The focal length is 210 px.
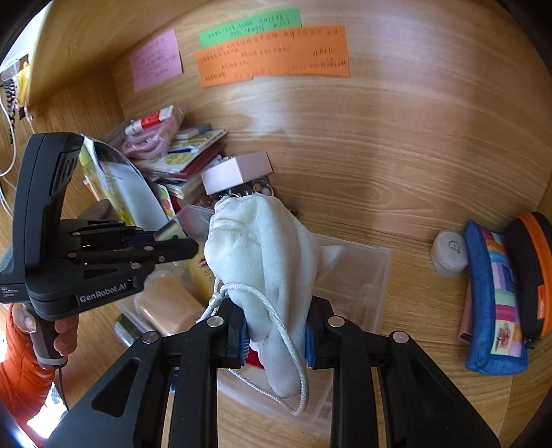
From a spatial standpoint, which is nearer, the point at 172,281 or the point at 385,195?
the point at 172,281

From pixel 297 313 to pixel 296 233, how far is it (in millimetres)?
41

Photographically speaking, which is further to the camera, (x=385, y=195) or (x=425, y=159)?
(x=385, y=195)

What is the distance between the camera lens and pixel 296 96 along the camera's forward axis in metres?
0.22

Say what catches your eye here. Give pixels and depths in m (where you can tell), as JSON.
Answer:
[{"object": "white drawstring pouch", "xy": [262, 262], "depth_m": 0.091}, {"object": "wooden desk", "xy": [380, 165], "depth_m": 0.234}, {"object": "patchwork pencil pouch", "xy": [497, 303]}, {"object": "black-and-orange zip case", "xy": [531, 272]}, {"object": "pale pink box", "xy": [238, 172], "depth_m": 0.247}, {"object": "white round case", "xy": [449, 253], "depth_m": 0.209}]

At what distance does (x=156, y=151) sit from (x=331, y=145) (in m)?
0.24

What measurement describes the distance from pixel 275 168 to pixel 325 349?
27.5 centimetres

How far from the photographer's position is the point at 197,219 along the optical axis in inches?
11.17

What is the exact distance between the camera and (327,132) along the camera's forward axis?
23.8cm

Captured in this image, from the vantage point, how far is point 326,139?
24.4 centimetres

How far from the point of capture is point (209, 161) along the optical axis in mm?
293

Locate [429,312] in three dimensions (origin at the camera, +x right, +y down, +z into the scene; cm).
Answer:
(18.8, 10.0, 18.9)

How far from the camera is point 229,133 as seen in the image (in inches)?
11.69

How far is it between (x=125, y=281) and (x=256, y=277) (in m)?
0.08

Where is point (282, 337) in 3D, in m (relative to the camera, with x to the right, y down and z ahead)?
(0.004, 0.042, 0.074)

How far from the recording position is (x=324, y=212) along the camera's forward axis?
321 mm

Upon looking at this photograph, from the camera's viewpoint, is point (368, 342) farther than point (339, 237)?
No

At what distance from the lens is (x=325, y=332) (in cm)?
7.5
